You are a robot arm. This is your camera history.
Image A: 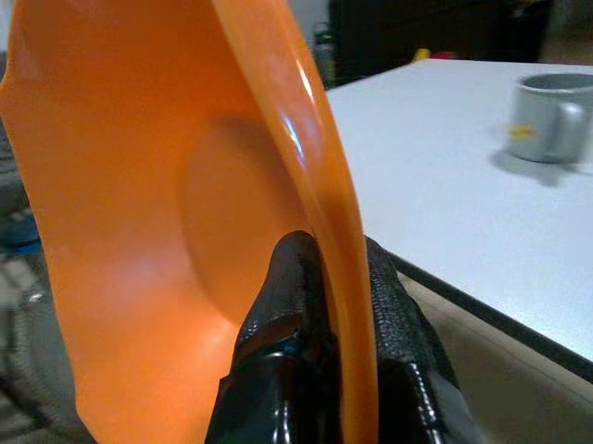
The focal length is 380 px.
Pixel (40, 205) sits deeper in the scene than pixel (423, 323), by 4 in.
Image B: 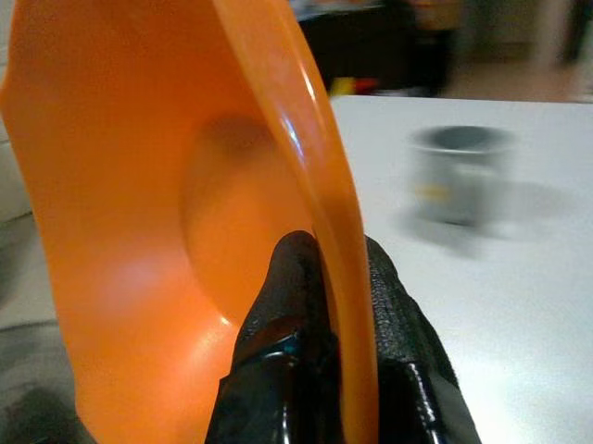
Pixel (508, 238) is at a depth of 14 in.
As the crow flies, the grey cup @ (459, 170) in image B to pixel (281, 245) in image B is 13 in.
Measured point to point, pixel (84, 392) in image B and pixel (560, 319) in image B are 12 in apart.
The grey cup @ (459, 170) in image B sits 14 in from the camera.
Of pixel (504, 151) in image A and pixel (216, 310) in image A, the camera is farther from pixel (504, 151) in image A.
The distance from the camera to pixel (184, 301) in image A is 7 in.
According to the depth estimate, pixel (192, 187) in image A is 6 in from the camera.
